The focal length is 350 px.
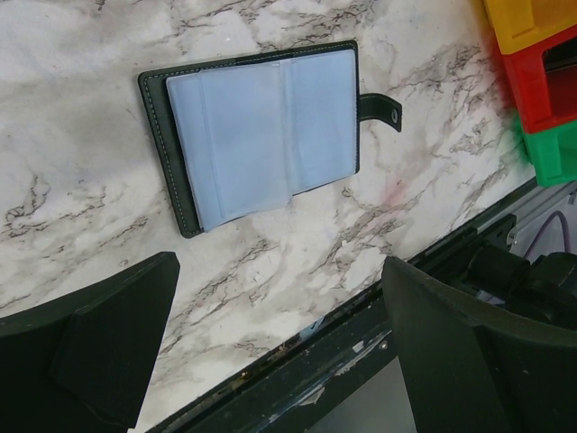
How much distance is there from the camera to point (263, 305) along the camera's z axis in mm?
306

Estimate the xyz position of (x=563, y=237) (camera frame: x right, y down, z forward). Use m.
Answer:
(0.543, 0.034, 0.696)

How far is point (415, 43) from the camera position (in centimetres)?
29.6

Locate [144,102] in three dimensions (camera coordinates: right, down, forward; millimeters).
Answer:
(-80, -65, 191)

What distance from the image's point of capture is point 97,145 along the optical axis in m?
0.191

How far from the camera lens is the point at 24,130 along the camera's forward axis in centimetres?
17.1

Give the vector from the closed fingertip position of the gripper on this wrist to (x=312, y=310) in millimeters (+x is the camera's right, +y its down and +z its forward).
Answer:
(27, 69, 197)

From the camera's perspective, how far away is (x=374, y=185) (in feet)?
1.087

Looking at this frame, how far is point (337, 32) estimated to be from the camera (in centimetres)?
25.0

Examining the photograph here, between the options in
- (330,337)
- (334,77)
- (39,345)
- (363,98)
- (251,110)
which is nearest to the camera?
(39,345)

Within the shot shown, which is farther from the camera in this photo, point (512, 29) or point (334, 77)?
point (512, 29)

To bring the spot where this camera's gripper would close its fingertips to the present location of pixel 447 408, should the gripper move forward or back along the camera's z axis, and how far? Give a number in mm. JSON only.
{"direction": "back", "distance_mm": 63}

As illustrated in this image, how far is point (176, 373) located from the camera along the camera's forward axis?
10.97 inches

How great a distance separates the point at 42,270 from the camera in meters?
0.198

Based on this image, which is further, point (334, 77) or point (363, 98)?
point (363, 98)

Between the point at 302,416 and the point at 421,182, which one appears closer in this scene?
the point at 421,182

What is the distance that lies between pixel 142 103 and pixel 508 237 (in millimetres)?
551

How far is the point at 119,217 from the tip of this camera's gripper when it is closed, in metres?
0.117

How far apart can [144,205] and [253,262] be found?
0.099 metres

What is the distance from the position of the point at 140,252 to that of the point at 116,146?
6.8 cm

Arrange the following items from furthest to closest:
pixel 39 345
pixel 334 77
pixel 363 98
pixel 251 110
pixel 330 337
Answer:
1. pixel 330 337
2. pixel 363 98
3. pixel 334 77
4. pixel 251 110
5. pixel 39 345

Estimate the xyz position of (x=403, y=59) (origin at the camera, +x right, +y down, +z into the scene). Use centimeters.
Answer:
(9.5, -13.6, 29.5)

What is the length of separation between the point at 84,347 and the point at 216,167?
15.3 centimetres

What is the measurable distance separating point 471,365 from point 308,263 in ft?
0.805

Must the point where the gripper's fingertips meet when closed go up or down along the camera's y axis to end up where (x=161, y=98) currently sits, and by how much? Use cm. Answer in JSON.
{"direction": "up", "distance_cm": 8.6}

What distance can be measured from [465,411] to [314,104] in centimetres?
21.5

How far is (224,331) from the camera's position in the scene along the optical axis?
292 mm
